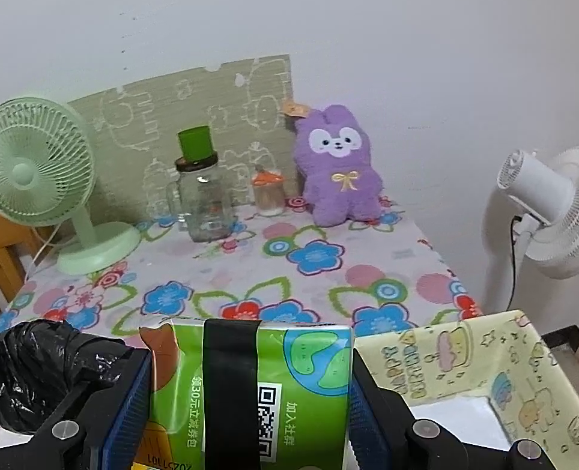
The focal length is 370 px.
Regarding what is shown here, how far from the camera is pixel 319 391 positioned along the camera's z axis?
0.09 meters

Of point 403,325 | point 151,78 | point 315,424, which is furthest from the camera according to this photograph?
point 151,78

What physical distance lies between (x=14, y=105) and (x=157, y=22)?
30.1 centimetres

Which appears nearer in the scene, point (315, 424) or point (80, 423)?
point (80, 423)

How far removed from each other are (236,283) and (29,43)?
0.63 m

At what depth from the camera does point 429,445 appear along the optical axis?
6.8cm

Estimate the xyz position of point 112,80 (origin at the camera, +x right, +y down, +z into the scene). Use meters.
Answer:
(-0.322, -0.299, 0.597)

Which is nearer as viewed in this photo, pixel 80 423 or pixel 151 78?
pixel 80 423

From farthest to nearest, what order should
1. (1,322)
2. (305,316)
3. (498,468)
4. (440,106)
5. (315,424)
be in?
(440,106), (1,322), (305,316), (315,424), (498,468)

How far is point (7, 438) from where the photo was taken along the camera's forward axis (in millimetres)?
244

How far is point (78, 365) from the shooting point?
4.31 inches

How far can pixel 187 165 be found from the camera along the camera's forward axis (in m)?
0.56

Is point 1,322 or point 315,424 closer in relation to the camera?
point 315,424

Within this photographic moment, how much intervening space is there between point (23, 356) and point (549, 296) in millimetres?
1315

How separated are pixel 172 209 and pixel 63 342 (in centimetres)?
64.0

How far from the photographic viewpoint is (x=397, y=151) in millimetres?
724

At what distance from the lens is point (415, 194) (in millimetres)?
770

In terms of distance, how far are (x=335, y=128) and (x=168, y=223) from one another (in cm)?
36.5

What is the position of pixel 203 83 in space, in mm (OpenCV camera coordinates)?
(-151, -281, 627)

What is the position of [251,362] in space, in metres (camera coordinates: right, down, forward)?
(-0.010, 0.037, 0.101)

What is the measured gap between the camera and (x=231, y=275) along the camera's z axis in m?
0.51

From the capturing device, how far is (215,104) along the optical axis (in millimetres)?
648

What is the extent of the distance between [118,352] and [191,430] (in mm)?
40
